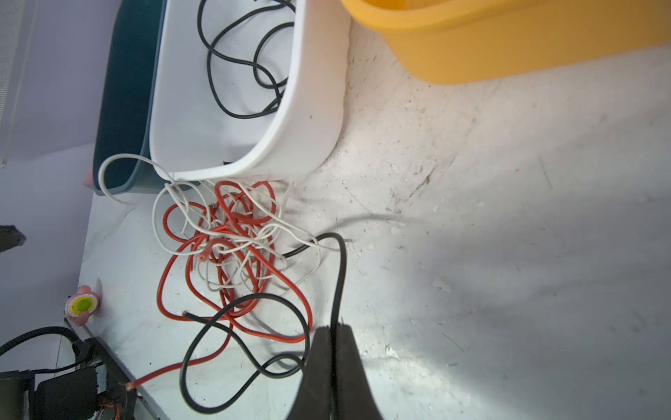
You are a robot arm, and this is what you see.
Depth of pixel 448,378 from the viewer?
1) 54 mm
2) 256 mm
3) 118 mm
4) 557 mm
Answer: 3) 118 mm
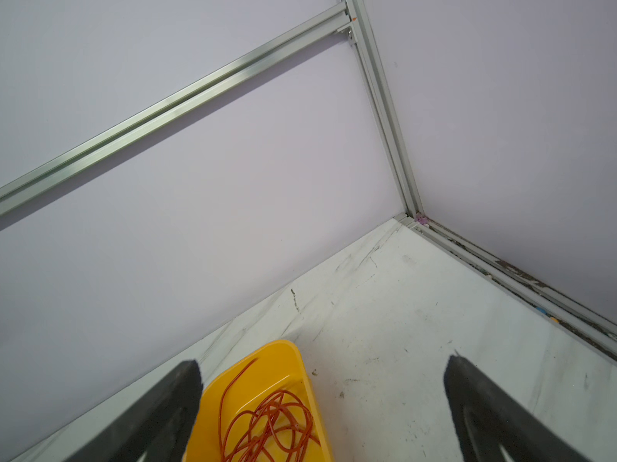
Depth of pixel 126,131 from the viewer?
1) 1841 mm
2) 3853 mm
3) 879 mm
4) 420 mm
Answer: 4) 420 mm
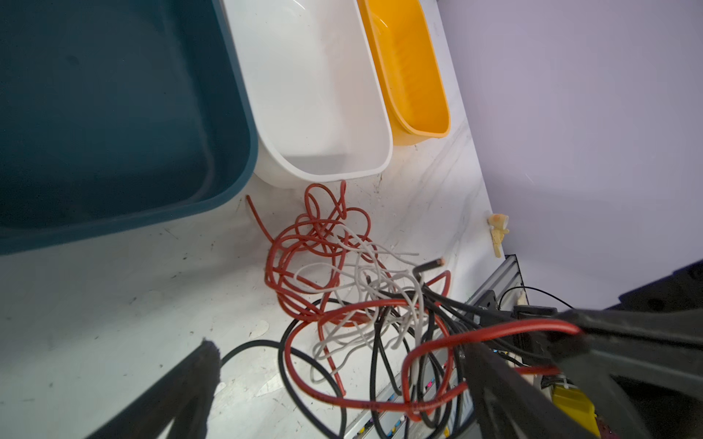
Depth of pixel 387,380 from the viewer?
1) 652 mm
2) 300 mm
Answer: 2) 300 mm
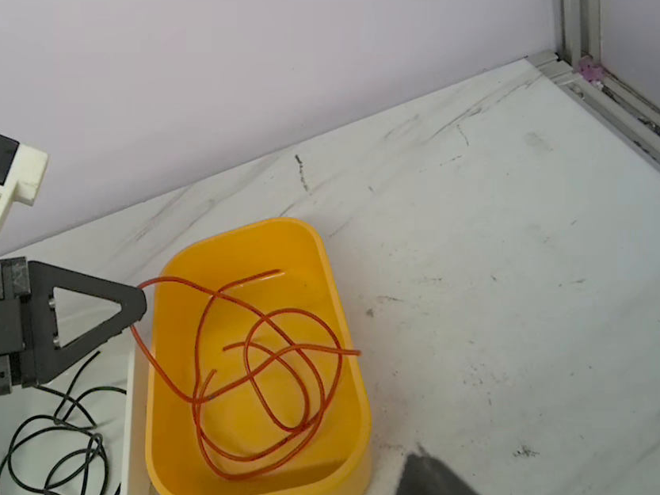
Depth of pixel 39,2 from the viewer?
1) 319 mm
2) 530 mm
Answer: 2) 530 mm
